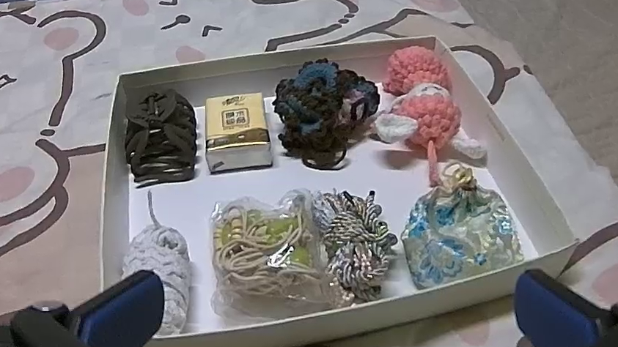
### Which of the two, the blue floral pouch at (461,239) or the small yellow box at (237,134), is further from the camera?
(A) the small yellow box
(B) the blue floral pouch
A

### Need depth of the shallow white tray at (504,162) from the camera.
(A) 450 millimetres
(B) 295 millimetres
A

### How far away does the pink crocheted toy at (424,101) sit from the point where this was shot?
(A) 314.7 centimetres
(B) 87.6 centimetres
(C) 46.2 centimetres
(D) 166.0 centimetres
C

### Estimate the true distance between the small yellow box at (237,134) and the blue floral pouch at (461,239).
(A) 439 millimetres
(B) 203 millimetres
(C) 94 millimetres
B

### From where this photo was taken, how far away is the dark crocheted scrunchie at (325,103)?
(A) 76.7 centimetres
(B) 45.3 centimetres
B

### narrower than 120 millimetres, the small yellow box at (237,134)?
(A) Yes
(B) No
A

